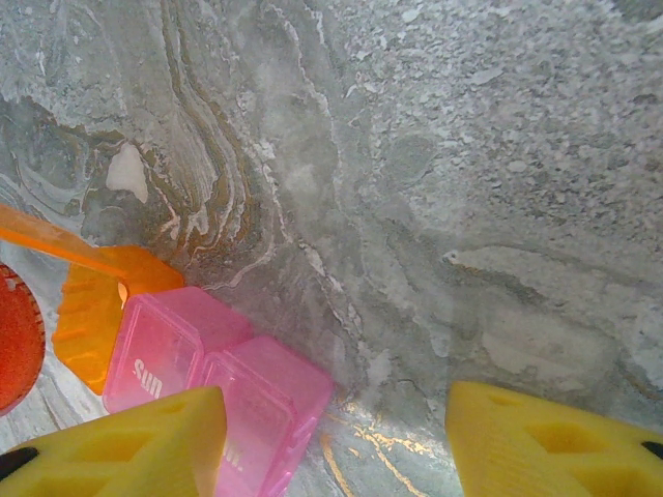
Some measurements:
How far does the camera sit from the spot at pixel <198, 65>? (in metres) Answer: 0.120 metres, roughly.
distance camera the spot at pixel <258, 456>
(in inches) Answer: Maybe 3.7 inches.
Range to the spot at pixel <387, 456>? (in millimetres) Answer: Estimated at 103 millimetres.
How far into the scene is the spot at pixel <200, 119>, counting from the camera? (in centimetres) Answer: About 12.1 centimetres from the camera.
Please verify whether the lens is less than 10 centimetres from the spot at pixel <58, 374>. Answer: Nope
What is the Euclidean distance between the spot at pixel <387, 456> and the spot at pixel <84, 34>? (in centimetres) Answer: Around 16.9 centimetres.
